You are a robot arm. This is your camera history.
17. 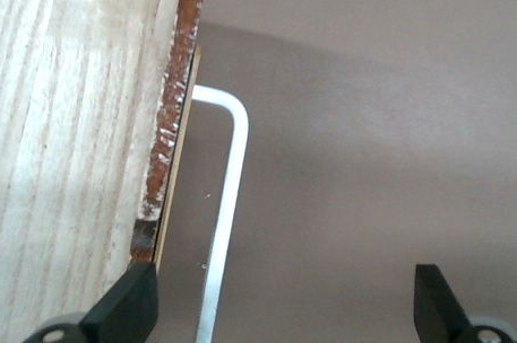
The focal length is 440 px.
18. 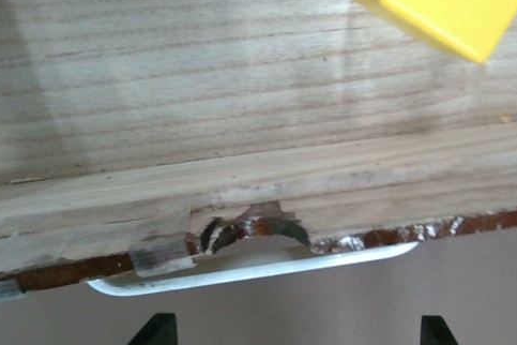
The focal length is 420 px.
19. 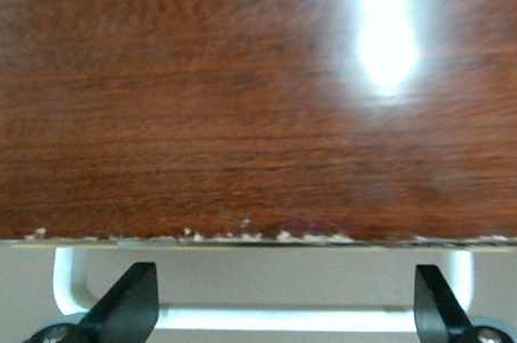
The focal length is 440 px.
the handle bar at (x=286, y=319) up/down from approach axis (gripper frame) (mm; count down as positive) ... +16
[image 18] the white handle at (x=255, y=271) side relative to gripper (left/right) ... left
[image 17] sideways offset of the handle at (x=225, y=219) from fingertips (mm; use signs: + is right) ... -59
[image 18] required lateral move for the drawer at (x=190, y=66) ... left
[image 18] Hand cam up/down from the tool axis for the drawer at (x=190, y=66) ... up
